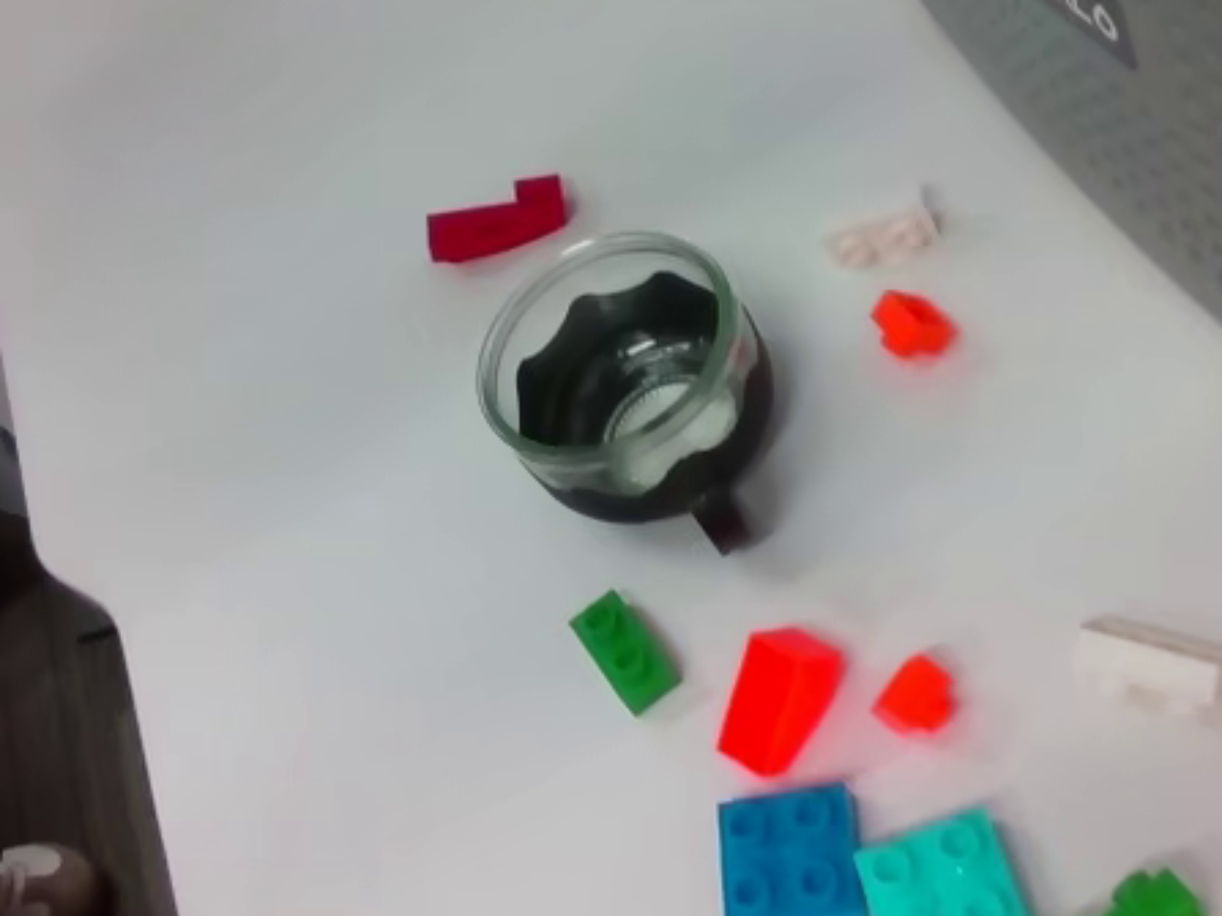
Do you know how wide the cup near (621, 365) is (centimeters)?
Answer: 8cm
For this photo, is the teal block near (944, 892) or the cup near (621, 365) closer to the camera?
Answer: The teal block
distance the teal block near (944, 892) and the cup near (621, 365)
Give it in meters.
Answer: 0.18m
